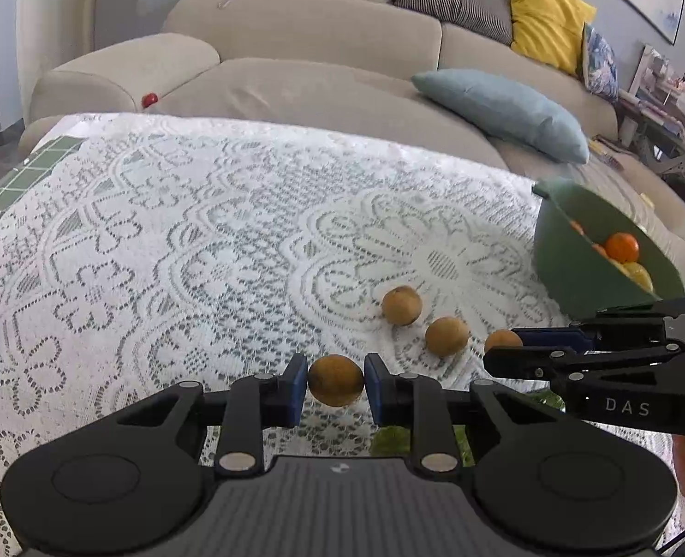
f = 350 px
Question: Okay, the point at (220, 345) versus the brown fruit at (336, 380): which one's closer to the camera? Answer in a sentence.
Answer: The nearer to the camera, of the point at (220, 345) and the brown fruit at (336, 380), is the brown fruit at (336, 380).

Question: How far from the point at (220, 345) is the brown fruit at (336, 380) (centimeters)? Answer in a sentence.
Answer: The direct distance between the brown fruit at (336, 380) and the point at (220, 345) works out to 8.8 cm.

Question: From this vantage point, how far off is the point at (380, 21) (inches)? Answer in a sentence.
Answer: The point at (380, 21) lies at roughly 36.9 in from the camera.

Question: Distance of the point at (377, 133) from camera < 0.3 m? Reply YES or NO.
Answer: NO.

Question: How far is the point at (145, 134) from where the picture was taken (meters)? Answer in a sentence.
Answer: From the viewpoint of this photo, the point at (145, 134) is 0.384 m away.

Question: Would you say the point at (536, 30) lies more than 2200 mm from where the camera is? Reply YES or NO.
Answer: NO.

